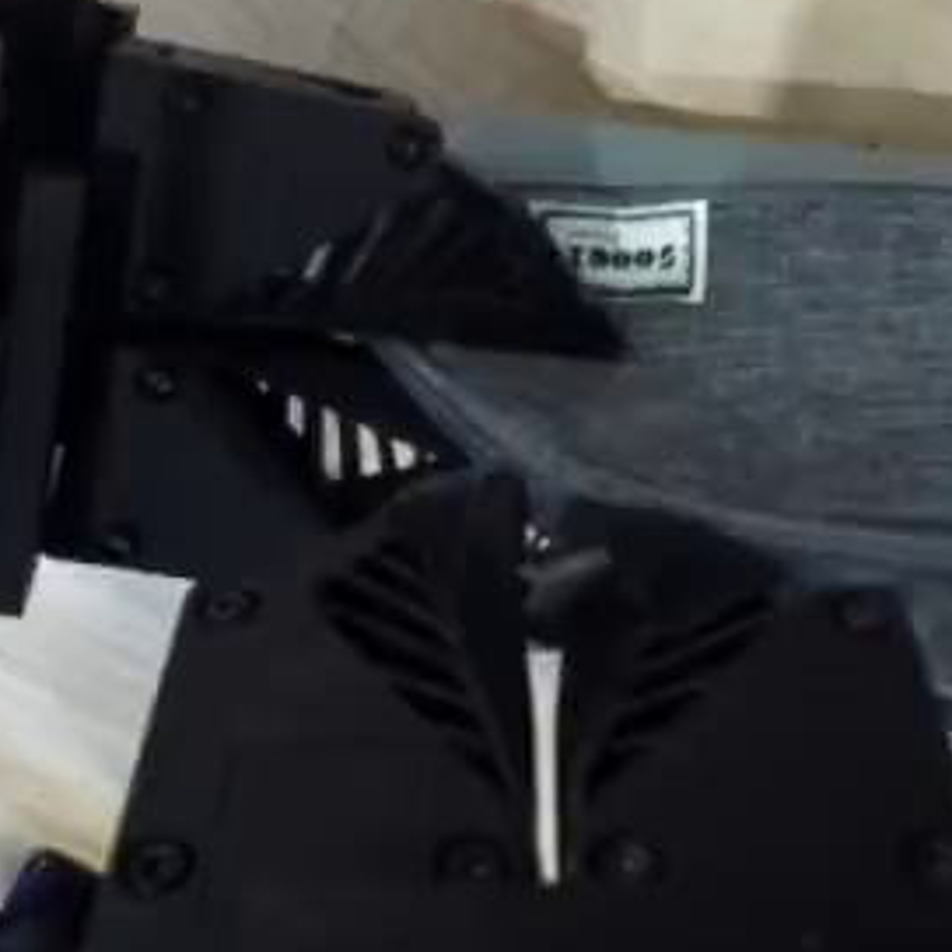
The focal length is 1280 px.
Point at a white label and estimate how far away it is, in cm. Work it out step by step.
Pixel: (635, 246)
Edge pixels: (619, 208), (619, 295)
Apparent span = 295 - 208 = 87 px
Actual span ≈ 1.7 cm
Depth = focal length * actual span / apparent span = 1280 * 1.7 / 87 = 25.0 cm
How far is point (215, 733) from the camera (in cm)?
12.6
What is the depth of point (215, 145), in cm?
19.7
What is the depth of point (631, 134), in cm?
25.6
